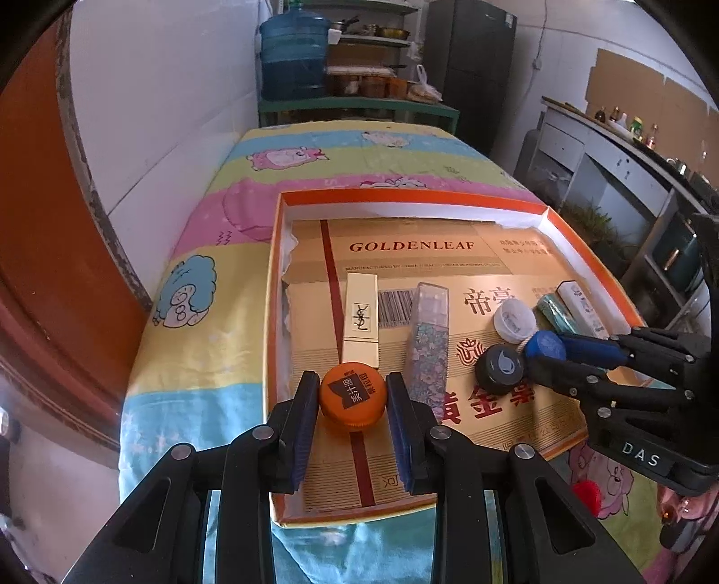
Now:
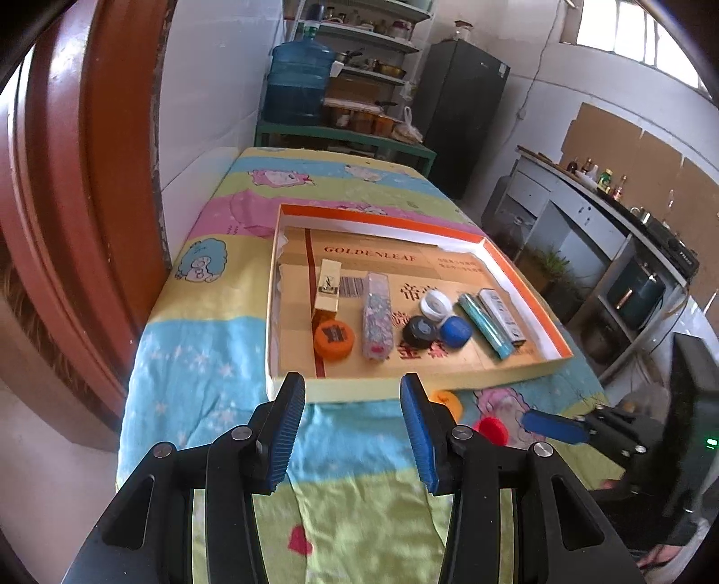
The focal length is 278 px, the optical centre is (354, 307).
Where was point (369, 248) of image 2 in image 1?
[411, 237]
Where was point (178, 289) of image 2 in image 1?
[157, 340]
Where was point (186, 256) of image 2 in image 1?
[165, 287]
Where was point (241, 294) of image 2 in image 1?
[235, 342]
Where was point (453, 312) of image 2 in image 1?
[536, 327]
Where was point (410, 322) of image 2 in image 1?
[485, 356]
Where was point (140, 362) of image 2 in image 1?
[123, 455]
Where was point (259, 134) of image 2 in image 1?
[263, 114]
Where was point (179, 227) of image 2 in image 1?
[157, 246]
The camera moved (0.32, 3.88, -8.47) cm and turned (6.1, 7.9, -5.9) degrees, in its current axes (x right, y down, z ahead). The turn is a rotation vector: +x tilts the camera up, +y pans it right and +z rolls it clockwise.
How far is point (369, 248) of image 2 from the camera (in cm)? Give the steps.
Match in image 1: (411, 237)
Lens distortion: small
With the camera's turn undone = (411, 237) rotated by (-6.1, -7.9, 5.9) degrees = (376, 273)
Parallax in y = 273 - 248 = 25 px
Pixels from centre = 273 - 307 = -34 px
Depth = (focal length * move down - pixels from centre * move ahead) / parallax = (278 * 3.88 - (-34) * (-8.47)) / 25 = (1078.64 - 287.98) / 25 = 790.66 / 25 = 31.6 cm
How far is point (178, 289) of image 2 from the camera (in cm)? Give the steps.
Match in image 1: (157, 340)
Lens distortion: too large to triangulate
Estimated depth ≈ 21.3 cm
